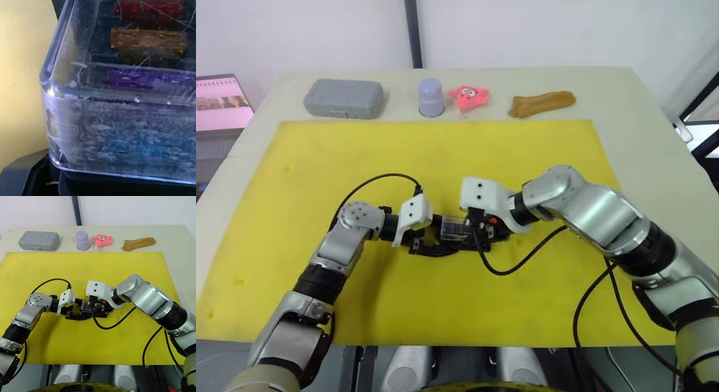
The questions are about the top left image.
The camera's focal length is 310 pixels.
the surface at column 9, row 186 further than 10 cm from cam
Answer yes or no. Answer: no
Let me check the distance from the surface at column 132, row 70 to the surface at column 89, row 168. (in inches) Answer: 1 in
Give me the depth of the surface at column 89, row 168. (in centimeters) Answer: 7 cm
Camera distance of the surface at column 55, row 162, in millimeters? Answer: 65 mm
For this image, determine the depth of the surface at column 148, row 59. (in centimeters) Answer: 7 cm
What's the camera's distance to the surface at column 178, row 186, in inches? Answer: 3 in
